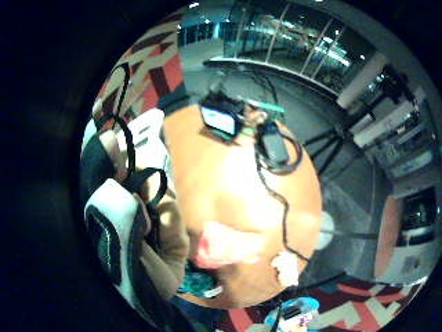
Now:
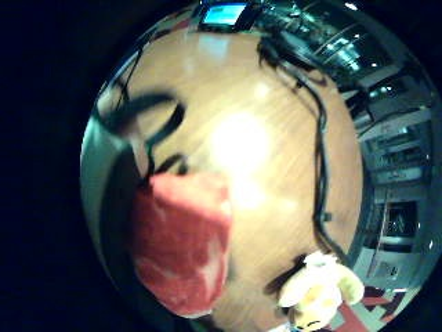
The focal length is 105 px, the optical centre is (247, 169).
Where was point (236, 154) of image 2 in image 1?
[254, 228]
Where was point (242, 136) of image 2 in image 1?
[255, 223]
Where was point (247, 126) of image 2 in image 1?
[256, 220]
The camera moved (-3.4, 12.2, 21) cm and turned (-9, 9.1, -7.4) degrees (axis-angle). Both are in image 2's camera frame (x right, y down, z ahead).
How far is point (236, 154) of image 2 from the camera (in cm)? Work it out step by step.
Match in image 1: (254, 228)
Lens distortion: too large to triangulate
Depth by eye ≈ 6.2 cm
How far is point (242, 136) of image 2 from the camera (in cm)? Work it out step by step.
Match in image 1: (255, 223)
Lens distortion: too large to triangulate
Depth by eye ≈ 6.5 cm
